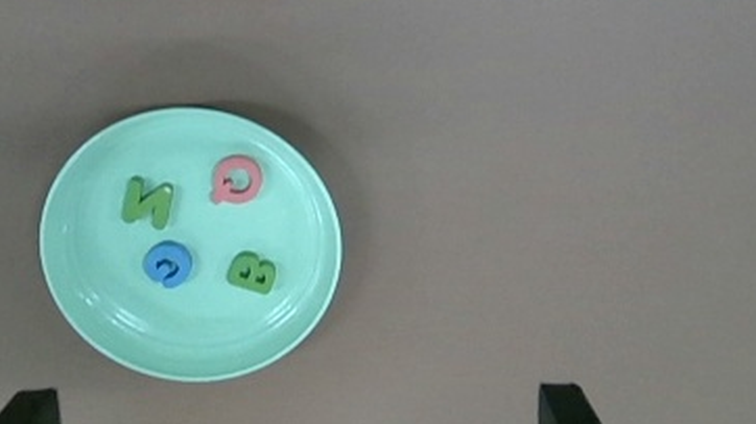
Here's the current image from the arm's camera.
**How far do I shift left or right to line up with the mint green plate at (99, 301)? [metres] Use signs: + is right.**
-0.161

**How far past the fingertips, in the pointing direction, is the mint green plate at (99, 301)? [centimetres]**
38.3

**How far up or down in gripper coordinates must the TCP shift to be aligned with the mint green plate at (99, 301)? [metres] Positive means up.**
-0.121

